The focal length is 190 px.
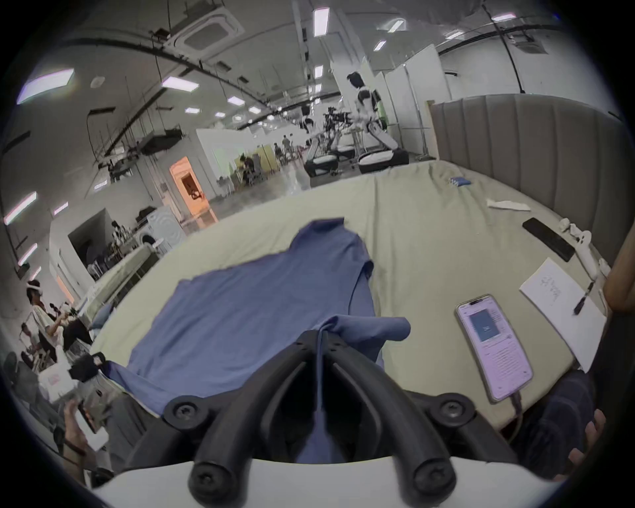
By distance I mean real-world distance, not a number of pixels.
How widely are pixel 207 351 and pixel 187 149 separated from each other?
8307 millimetres

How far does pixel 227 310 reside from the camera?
376 millimetres

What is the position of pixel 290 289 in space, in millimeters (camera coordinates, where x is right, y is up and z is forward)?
(-55, -71, 377)

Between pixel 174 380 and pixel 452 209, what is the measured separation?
78.0cm

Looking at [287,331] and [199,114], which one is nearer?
[287,331]

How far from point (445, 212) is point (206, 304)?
68.1cm

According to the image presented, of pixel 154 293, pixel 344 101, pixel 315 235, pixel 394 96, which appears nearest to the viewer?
pixel 315 235

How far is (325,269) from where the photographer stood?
395 mm

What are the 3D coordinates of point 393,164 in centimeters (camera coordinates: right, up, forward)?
(100.2, 117.6, 216.8)

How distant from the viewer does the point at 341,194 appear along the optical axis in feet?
2.637

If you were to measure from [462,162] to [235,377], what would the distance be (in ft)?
3.755

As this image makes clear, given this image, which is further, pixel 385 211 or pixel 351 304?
pixel 385 211

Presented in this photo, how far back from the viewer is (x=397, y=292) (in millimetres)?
291

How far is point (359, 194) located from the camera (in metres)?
0.737

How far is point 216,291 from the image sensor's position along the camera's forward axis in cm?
44.7

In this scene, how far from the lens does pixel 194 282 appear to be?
0.533 metres

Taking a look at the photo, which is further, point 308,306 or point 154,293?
point 154,293

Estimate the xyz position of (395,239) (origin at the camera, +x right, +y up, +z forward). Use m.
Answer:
(0.180, 0.034, 0.411)

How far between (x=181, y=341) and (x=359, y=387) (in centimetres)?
43.9

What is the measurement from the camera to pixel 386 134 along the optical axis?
2.104 metres

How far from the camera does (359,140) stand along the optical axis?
12.060 feet

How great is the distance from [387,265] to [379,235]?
0.383 feet

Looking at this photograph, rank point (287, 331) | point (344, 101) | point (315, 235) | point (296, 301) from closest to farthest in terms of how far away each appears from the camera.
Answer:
point (287, 331), point (296, 301), point (315, 235), point (344, 101)
